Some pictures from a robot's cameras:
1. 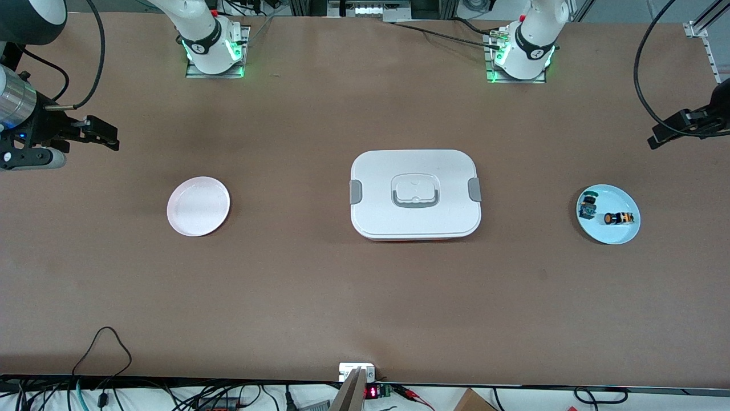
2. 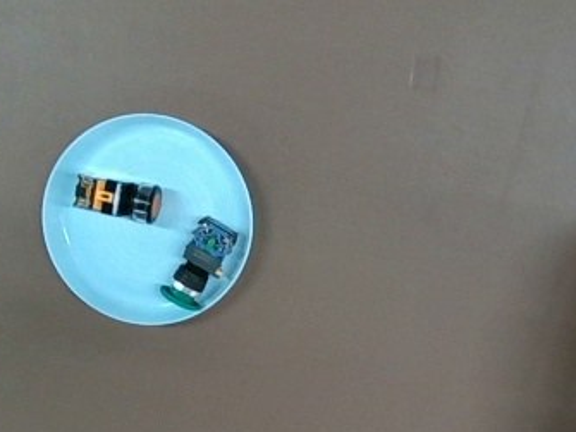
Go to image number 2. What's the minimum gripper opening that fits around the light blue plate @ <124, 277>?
Something like 187 mm.

